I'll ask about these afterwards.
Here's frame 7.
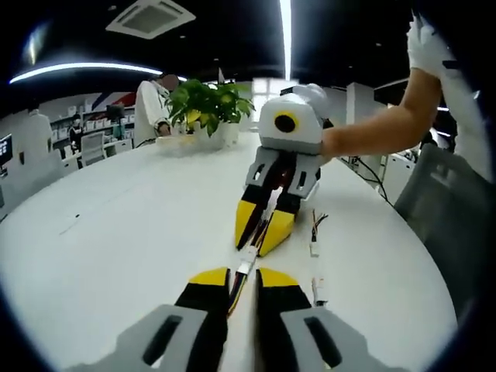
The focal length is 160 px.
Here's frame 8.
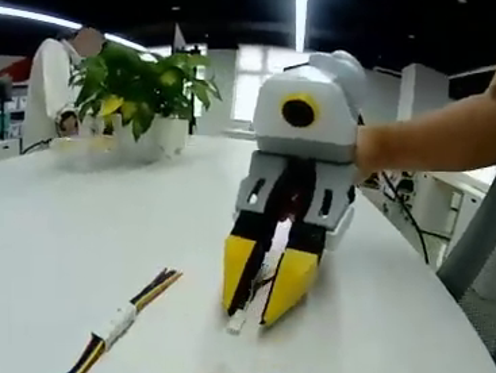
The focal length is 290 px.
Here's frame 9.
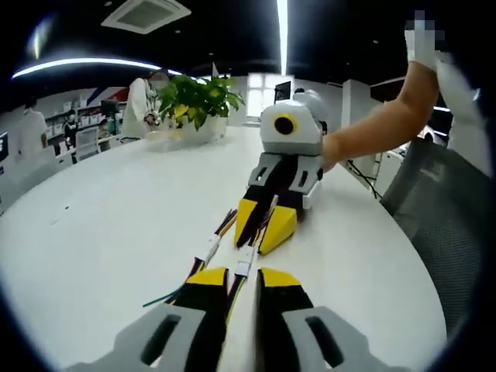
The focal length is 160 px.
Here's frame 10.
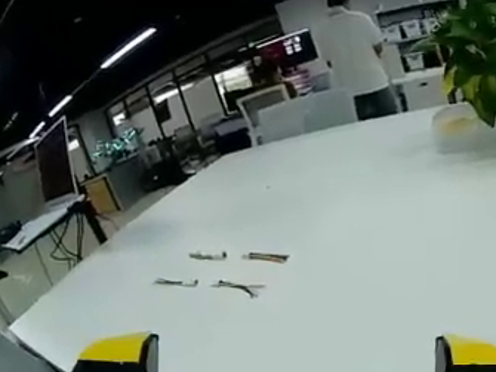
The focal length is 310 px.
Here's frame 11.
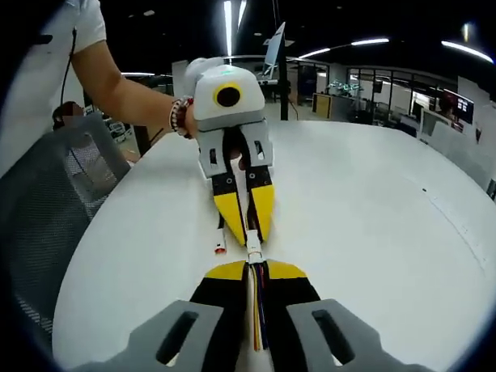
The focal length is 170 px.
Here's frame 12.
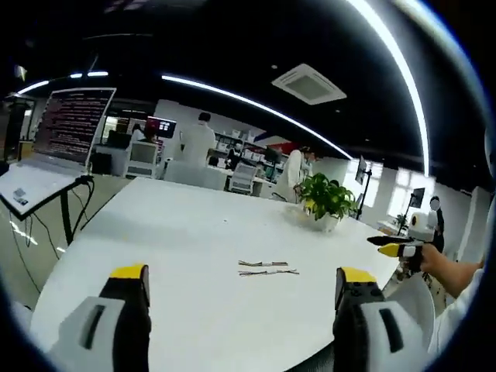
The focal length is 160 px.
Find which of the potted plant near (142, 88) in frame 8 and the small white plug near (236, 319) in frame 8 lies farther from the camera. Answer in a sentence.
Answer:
That's the potted plant.
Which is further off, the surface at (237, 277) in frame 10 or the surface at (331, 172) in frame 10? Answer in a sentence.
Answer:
My answer is the surface at (331, 172) in frame 10.
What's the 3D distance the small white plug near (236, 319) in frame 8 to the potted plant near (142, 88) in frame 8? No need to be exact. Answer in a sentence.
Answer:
It comes to 579mm.
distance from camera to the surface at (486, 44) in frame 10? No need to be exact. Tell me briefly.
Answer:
Maybe 382mm.
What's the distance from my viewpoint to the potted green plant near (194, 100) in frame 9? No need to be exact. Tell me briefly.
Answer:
Close to 518mm.
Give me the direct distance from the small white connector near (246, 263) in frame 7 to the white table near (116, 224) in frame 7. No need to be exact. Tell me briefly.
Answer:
193mm or so.
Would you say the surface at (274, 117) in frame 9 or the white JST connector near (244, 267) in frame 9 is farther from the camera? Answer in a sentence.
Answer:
That's the surface at (274, 117) in frame 9.
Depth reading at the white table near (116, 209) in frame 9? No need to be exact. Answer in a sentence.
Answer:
It's roughly 193mm from the lens.
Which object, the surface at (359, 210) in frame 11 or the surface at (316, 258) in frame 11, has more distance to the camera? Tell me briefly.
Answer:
Farther: the surface at (359, 210) in frame 11
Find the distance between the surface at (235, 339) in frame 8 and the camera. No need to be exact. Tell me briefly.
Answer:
Roughly 150mm.
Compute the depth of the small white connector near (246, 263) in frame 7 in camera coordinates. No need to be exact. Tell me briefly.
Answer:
Roughly 133mm from the viewpoint.
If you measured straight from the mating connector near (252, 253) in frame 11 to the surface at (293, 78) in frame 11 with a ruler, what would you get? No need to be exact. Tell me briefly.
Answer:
~6190mm
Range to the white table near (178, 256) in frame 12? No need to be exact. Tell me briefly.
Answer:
Depth: 365mm.
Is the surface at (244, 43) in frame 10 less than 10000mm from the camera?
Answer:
yes
